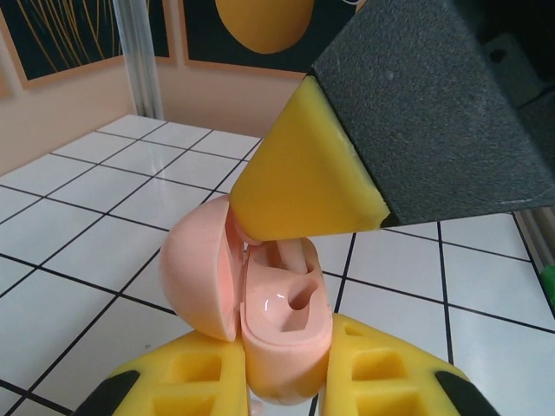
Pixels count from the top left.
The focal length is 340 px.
Input: Which has more distance from the camera: the pink case at pixel (277, 325) or point (513, 307)?
Options: point (513, 307) | the pink case at pixel (277, 325)
Output: point (513, 307)
Input: What's the camera depth reading for point (290, 309)?
Options: 8.2 cm | 4.7 cm
Output: 8.2 cm
Input: Distance, the pink case at pixel (277, 325) to point (14, 57)?
Options: 59.1 cm | 32.5 cm | 196.0 cm | 107.7 cm
Output: 59.1 cm
Input: Figure out the depth difference between point (349, 309) and the closer point (444, 107)
Options: 40.7 cm | 26.0 cm
Output: 26.0 cm
Input: Say the depth of point (14, 57).
Options: 29.7 cm | 11.6 cm | 47.5 cm | 18.6 cm
Output: 47.5 cm
Input: How far away does point (27, 32) sit from the point where this was shot?
Options: 48.4 cm | 85.8 cm
Output: 48.4 cm
Input: Tell me the distance from the viewpoint to point (460, 195).
Options: 6.6 cm | 12.1 cm | 3.5 cm
Output: 6.6 cm
